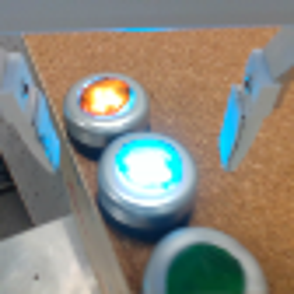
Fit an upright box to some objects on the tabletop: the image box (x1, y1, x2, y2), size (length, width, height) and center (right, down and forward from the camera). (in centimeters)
1. round silver push light: [98, 133, 196, 231]; [6.5, 6.0, 4.5]; [0.1, 2.8, 25.3] cm

